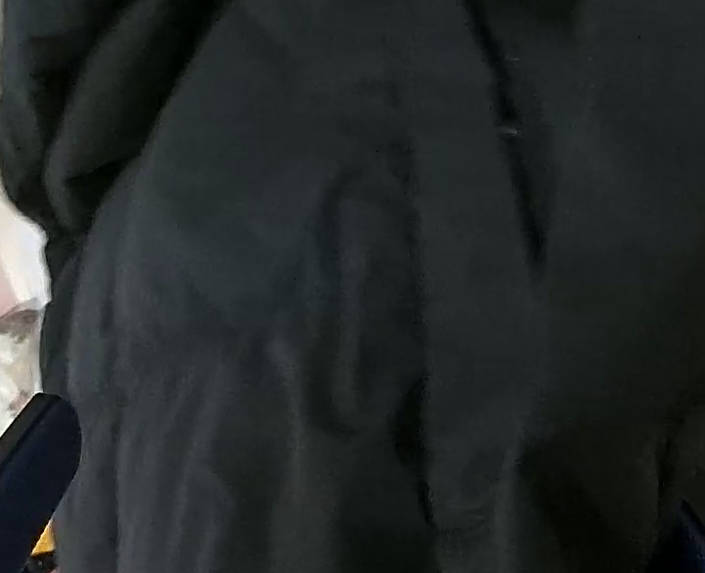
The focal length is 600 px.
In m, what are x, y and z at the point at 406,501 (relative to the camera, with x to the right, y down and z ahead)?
(0.013, 0.049, 0.130)

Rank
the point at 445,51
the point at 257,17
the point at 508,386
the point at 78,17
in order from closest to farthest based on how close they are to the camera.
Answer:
the point at 508,386 < the point at 445,51 < the point at 257,17 < the point at 78,17

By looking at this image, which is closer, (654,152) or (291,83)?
(654,152)

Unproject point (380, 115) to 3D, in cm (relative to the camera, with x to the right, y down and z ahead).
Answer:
(0.8, -4.8, 16.3)

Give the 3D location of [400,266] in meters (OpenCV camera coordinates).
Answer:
(0.012, -0.005, 0.149)

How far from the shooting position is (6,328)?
102.2cm

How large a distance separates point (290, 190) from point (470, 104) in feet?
0.216

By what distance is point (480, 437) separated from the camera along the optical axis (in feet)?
0.391

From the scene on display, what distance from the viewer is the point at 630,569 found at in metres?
0.085

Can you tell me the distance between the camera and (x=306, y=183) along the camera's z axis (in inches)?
6.95

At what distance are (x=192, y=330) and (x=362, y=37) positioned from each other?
0.114 metres

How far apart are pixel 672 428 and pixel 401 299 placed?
0.242ft

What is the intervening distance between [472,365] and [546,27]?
0.261 ft

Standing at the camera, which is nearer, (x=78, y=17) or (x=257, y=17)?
(x=257, y=17)

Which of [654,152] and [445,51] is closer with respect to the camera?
[654,152]

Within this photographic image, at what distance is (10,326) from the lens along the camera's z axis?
40.42 inches

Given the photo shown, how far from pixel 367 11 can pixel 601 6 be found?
0.095 metres

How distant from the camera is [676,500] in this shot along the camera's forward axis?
0.085 meters

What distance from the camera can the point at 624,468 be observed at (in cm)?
8.7

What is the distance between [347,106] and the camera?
174 millimetres

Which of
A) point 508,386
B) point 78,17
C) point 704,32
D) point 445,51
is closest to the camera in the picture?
point 704,32

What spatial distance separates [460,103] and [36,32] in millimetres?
282

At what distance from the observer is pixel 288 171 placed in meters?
0.185
